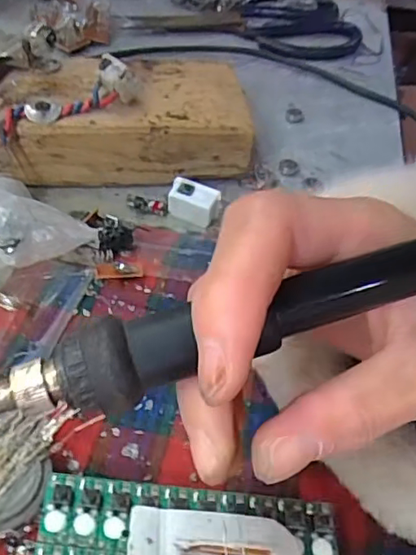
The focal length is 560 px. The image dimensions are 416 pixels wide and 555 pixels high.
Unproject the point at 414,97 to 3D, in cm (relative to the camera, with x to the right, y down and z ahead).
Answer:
(51.3, -45.4, 149.8)

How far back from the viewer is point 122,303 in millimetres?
260

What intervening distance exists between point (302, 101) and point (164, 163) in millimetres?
150

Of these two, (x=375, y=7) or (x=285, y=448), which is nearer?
(x=285, y=448)

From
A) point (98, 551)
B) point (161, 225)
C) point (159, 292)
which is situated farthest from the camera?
point (161, 225)

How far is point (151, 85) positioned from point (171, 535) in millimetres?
254

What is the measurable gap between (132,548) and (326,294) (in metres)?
0.09

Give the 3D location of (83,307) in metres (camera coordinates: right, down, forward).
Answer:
(-0.058, 0.014, 0.254)

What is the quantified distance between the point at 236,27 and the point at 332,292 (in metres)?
0.40

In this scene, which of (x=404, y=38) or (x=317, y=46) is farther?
(x=404, y=38)

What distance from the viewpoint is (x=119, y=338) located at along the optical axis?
129 mm

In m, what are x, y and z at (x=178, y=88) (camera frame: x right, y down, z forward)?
(-0.018, -0.112, 0.336)

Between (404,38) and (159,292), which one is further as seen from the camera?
(404,38)

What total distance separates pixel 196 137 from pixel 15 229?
0.12 metres

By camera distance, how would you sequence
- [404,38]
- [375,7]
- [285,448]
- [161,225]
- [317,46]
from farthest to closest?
[404,38], [375,7], [317,46], [161,225], [285,448]

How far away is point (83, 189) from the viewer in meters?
0.32

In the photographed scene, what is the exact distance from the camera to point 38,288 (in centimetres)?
25.7

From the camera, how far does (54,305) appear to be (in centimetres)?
25.3

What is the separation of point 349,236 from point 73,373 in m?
0.07

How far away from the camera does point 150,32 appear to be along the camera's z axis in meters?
0.46

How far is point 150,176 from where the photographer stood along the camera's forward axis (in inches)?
12.74

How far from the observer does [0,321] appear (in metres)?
0.24

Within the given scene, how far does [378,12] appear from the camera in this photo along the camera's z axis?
1.819 feet
